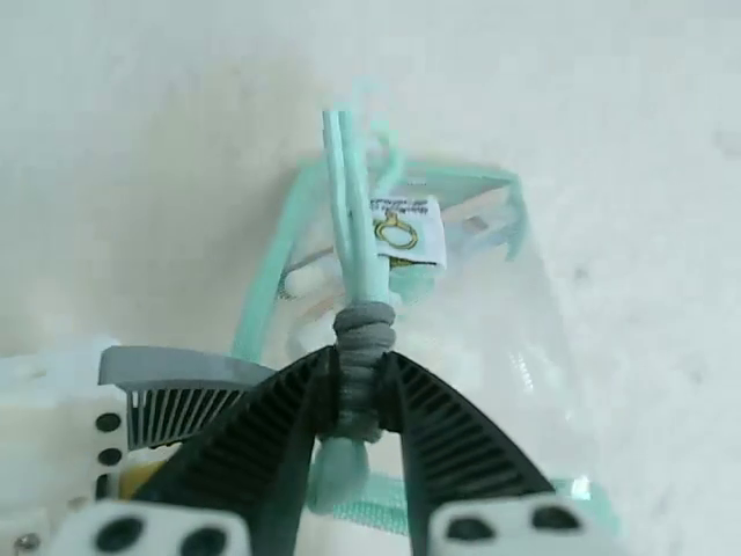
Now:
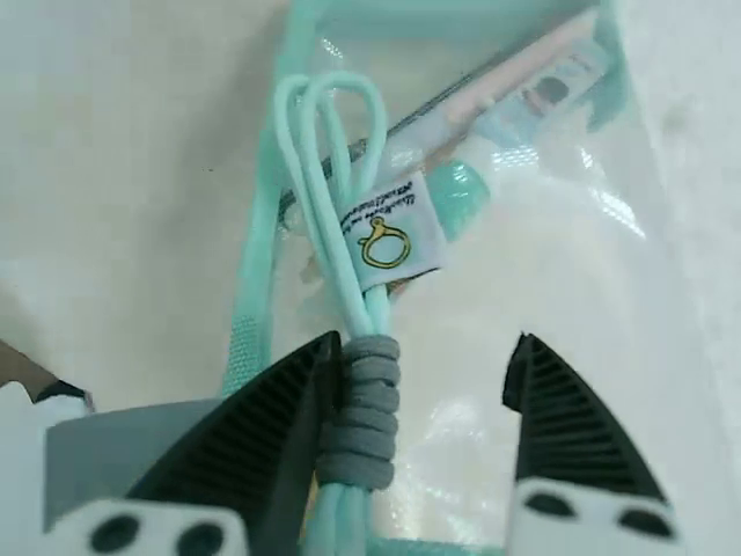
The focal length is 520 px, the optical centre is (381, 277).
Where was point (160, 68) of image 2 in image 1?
[207, 166]
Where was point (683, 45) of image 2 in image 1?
[581, 199]
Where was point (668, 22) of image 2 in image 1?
[570, 183]
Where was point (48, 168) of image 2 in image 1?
[97, 226]
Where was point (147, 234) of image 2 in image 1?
[165, 287]
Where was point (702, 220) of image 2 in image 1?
[599, 324]
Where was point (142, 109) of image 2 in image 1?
[187, 192]
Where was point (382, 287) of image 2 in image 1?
moved
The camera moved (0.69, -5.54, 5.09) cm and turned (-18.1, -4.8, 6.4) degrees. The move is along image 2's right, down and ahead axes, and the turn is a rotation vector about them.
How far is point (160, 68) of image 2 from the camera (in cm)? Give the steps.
Same point in image 1: (207, 166)
Lens distortion: small
Without the rotation = (207, 166) rotated by (18.1, 4.8, -6.4) degrees = (215, 2)
Parallax in y = 2 - 68 = -66 px
Pixels from centre = 2 - 277 = -275 px
Depth = (focal length * move down - pixels from centre * move ahead) / parallax = (520 * (-5.54) - (-275) * 5.09) / (-66) = (-2880.8 - (-1399.75)) / (-66) = -1481.05 / (-66) = 22.4 cm
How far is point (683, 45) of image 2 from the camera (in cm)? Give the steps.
Same point in image 1: (581, 199)
Lens distortion: small
Without the rotation = (581, 199) rotated by (18.1, 4.8, -6.4) degrees = (638, -20)
Parallax in y = -20 - 45 = -65 px
Pixels from centre = -20 - 277 = -297 px
Depth = (focal length * move down - pixels from centre * move ahead) / parallax = (520 * (-5.54) - (-297) * 5.09) / (-65) = (-2880.8 - (-1511.73)) / (-65) = -1369.07 / (-65) = 21.1 cm
